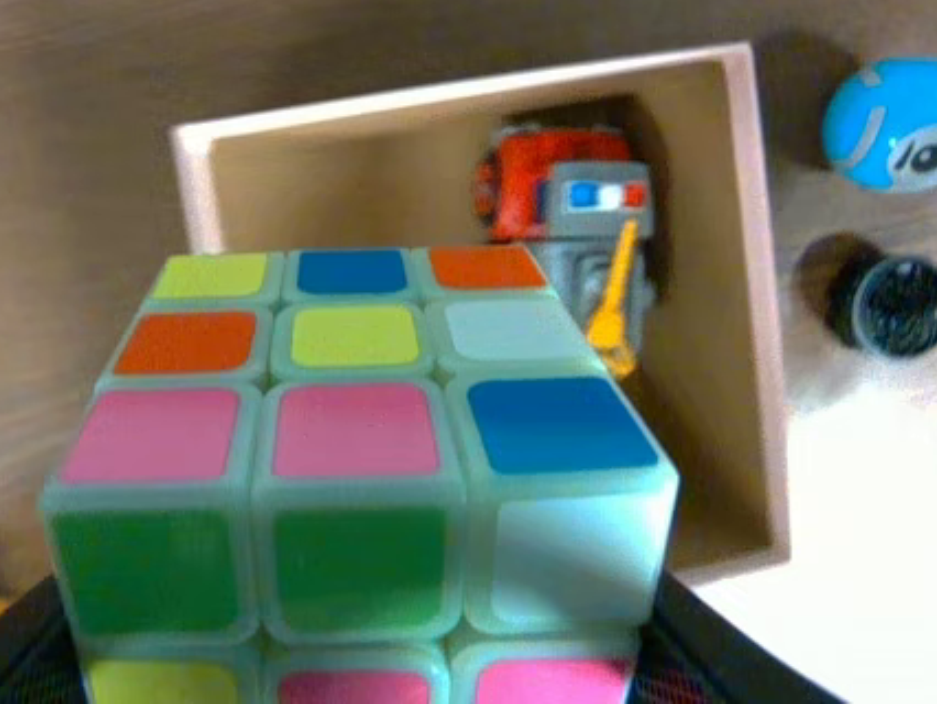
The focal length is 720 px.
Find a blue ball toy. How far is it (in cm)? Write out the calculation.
Pixel: (911, 108)
Edges: (906, 60), (906, 190)
Size in the image = 190 − 60 = 130 px
Physical size ≈ 5.5 cm
Distance from the camera = focal length × physical size / size in the image = 720 × 5.5 / 130 = 30.5 cm
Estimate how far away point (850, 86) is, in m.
0.31
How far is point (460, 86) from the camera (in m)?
0.22
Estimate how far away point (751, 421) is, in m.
0.25
